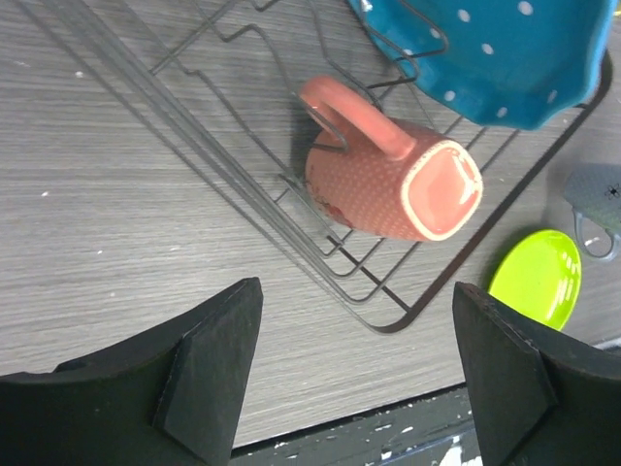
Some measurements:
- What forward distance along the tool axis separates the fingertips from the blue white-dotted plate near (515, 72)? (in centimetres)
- 14.5 cm
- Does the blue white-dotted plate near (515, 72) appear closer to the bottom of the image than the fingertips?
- No
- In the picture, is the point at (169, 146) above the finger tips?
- Yes
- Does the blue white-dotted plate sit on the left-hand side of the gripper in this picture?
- No
